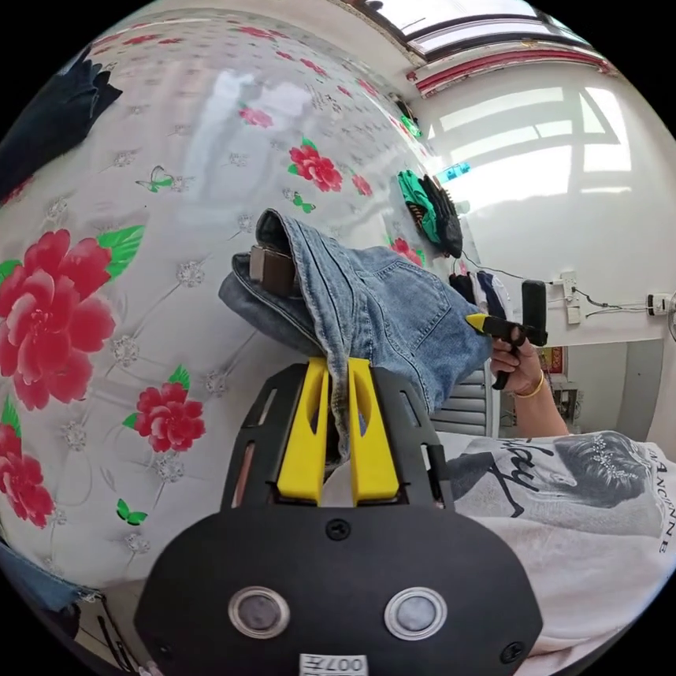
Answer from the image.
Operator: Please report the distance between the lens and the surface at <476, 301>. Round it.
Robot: Looks like 84cm.
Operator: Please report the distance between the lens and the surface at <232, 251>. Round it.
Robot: Looks like 31cm.
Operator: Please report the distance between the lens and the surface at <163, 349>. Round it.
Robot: Looks like 23cm.
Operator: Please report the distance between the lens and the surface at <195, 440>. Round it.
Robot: Looks like 23cm.
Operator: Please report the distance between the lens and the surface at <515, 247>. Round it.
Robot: Looks like 113cm.
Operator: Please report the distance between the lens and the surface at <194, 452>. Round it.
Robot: Looks like 23cm.
